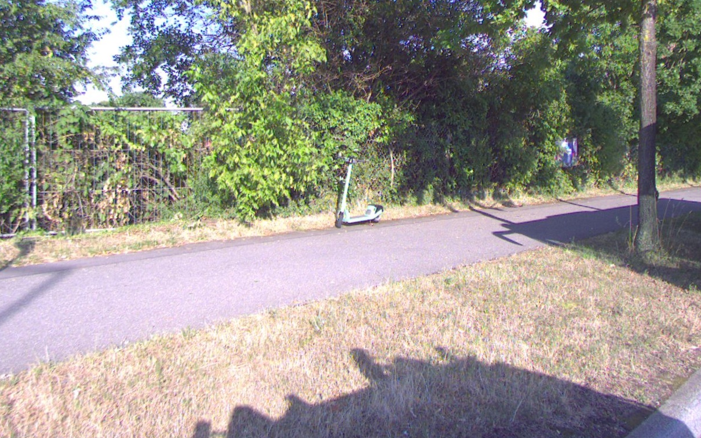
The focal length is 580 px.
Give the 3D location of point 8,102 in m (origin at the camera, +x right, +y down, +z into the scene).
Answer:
(-5.07, -1.65, 8.18)

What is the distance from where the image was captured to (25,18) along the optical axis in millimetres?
7878

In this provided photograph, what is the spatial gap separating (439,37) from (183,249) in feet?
16.6

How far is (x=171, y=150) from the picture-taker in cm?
879

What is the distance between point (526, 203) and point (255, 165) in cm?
828

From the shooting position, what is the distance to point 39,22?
7963mm

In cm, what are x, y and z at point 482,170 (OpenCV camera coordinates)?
(324, -116, 1429)

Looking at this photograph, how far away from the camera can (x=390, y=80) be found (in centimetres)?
1212

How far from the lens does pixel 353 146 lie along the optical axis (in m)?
10.8

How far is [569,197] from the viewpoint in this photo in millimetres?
16884

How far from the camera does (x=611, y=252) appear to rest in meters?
8.15

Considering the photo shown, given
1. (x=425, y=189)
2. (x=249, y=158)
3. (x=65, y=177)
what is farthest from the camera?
(x=425, y=189)

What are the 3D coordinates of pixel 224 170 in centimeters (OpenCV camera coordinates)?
(-190, -70, 859)

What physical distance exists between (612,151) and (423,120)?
34.2ft

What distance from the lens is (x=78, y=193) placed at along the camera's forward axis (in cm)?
869

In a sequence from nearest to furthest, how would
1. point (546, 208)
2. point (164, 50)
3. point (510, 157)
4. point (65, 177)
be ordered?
1. point (65, 177)
2. point (164, 50)
3. point (546, 208)
4. point (510, 157)

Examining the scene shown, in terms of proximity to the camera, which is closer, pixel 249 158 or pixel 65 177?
pixel 249 158

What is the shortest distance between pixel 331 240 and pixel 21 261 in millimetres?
3912

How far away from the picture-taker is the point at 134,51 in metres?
10.4

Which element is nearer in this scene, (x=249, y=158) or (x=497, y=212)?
(x=249, y=158)

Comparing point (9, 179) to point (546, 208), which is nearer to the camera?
point (9, 179)

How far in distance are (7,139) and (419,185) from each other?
7.91 metres

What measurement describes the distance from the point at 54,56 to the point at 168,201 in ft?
9.65
